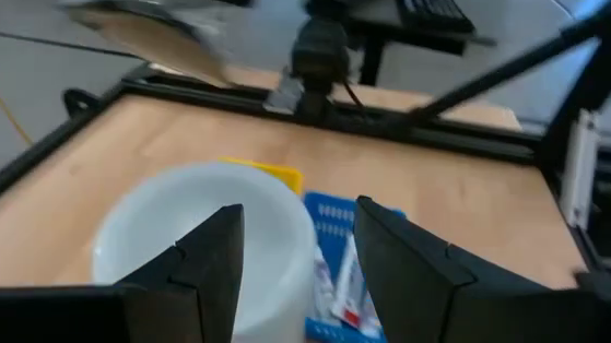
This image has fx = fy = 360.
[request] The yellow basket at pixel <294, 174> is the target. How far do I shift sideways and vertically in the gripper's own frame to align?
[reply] The gripper should go 2.7 centimeters right and 12.5 centimeters down.
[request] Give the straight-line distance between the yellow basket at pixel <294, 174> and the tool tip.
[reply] Estimated at 33.8 centimeters.
